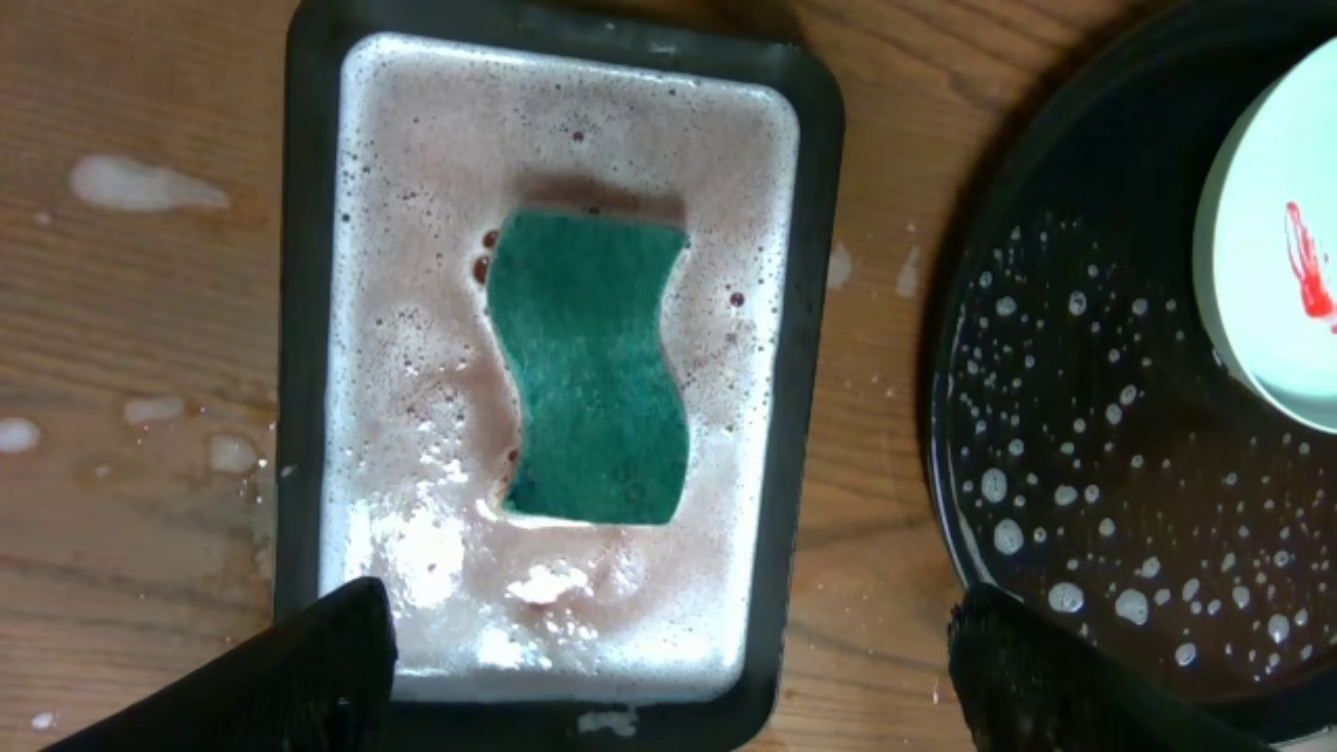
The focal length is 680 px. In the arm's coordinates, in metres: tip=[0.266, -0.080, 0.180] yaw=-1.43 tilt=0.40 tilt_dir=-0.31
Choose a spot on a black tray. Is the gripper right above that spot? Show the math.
Black tray: pixel (337, 30)
Where the gripper would land: (594, 425)
Error right in the picture ~ -0.088 m
Error up in the picture ~ 0.138 m
Picture right, in the arm's axes = (cos(yaw), sin(yaw)) = (cos(-1.43), sin(-1.43)) = (0.140, -0.990)
Picture up, in the arm's axes = (-sin(yaw), cos(yaw)) = (0.990, 0.140)
Move = error right * picture right + error up * picture up = -0.088 * (0.140, -0.990) + 0.138 * (0.990, 0.140) = (0.124, 0.106) m
New position = tip + move = (0.266, -0.080) + (0.124, 0.106) = (0.390, 0.026) m
Distance to move = sqrt(0.124**2 + 0.106**2) = 0.163 m
Lined up (within 0.02 m)? 0.163 >= 0.02, so no
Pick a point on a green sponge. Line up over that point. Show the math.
Green sponge: pixel (577, 272)
Where the gripper would land: (594, 425)
Error right in the picture ~ -0.006 m
Error up in the picture ~ 0.056 m
Picture right, in the arm's axes = (cos(yaw), sin(yaw)) = (cos(-1.43), sin(-1.43)) = (0.140, -0.990)
Picture up, in the arm's axes = (-sin(yaw), cos(yaw)) = (0.990, 0.140)
Move = error right * picture right + error up * picture up = -0.006 * (0.140, -0.990) + 0.056 * (0.990, 0.140) = (0.055, 0.014) m
New position = tip + move = (0.266, -0.080) + (0.055, 0.014) = (0.321, -0.066) m
Distance to move = sqrt(0.055**2 + 0.014**2) = 0.057 m
Lined up already (within 0.02 m)? 0.057 >= 0.02, so no
